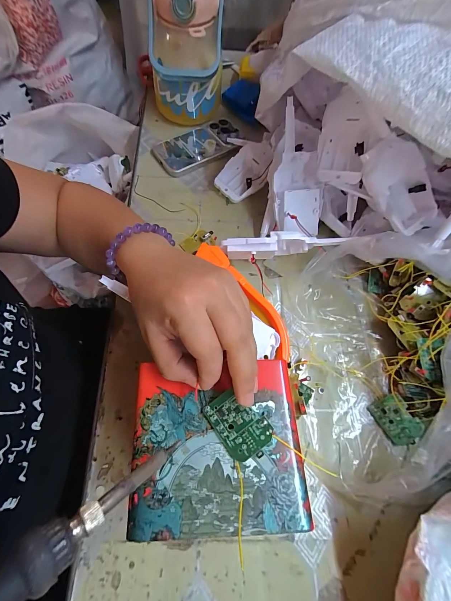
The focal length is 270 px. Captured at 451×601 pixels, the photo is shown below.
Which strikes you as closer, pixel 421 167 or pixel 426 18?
pixel 426 18

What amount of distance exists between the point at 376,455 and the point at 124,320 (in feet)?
0.980

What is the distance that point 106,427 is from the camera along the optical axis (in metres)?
0.264

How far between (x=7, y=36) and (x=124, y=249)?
0.710 metres

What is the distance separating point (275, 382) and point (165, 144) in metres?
0.464

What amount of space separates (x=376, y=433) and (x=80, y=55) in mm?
1009

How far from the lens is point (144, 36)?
615mm

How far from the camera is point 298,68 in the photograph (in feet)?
0.787

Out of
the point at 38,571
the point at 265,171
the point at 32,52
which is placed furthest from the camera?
the point at 32,52

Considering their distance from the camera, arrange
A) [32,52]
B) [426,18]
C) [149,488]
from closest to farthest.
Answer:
[149,488] → [426,18] → [32,52]

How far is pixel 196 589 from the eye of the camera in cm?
23.1

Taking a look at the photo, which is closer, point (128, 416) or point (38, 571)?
point (38, 571)

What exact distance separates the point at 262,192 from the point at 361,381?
10.95 inches

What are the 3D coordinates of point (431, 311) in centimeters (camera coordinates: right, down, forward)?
(22.9, 1.1, 32.0)

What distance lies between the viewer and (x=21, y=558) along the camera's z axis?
4.26 inches

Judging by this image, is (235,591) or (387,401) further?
(387,401)

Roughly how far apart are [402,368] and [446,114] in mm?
236

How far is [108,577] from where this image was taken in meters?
0.225

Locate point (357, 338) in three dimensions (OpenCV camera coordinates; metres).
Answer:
(0.154, 0.044, 0.332)

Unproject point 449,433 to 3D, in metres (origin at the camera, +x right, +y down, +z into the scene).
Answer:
(0.192, 0.115, 0.254)

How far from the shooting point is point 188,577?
233 millimetres

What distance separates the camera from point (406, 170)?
0.298 meters

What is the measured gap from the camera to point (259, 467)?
188 mm
